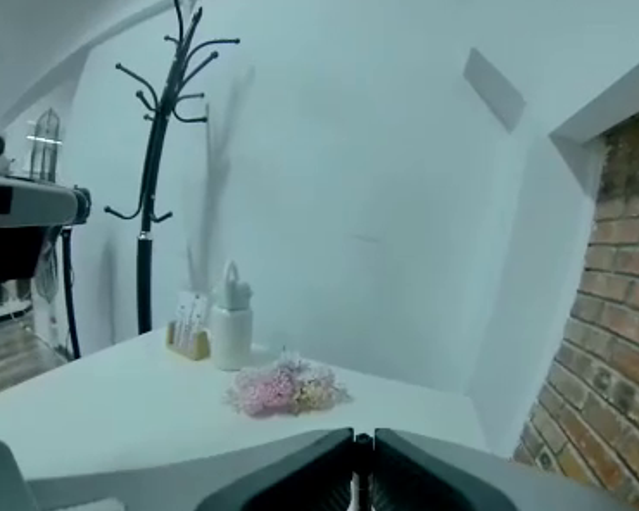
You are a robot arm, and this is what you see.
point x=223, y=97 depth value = 90.4 centimeters.
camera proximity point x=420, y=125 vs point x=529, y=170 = Point x=529, y=170.
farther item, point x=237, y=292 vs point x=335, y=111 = Point x=335, y=111.
